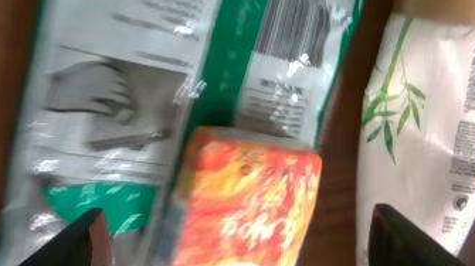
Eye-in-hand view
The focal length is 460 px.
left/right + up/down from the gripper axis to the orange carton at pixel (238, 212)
0.1 centimeters left, 5.7 centimeters down

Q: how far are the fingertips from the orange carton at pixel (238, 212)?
Approximately 8.7 centimeters

